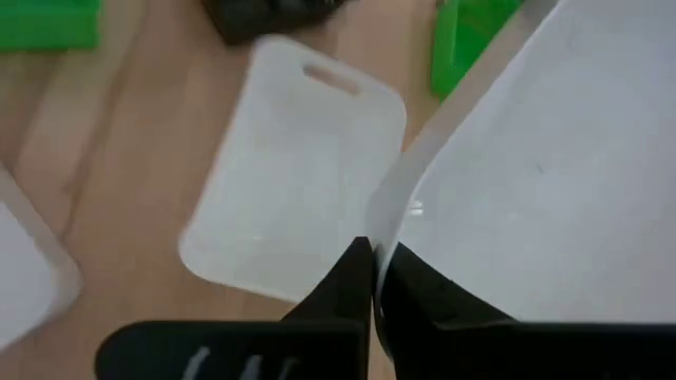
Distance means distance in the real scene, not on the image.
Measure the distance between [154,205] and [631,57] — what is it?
31.5cm

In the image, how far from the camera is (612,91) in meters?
0.146

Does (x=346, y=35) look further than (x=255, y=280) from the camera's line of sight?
Yes

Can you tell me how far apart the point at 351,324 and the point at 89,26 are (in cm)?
32.8

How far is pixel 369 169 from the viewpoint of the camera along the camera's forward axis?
34.1 centimetres

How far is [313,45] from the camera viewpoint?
1.233 ft

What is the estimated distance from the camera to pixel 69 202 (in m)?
0.259

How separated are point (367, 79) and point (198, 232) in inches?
7.65

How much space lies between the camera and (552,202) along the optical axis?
152mm

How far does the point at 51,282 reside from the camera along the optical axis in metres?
0.183

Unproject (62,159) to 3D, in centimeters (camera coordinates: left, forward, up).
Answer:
(21.4, 26.4, 2.5)

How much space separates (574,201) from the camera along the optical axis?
154mm

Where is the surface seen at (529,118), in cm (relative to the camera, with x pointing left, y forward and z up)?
(-7.9, 14.2, 3.1)

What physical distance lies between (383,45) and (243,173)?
23.8cm

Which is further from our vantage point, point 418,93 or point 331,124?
point 418,93

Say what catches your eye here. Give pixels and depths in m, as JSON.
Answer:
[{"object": "white basket", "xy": [301, 179], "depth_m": 0.325}]

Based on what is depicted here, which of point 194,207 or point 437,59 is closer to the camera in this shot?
point 194,207

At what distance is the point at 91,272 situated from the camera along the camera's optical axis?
0.835 feet
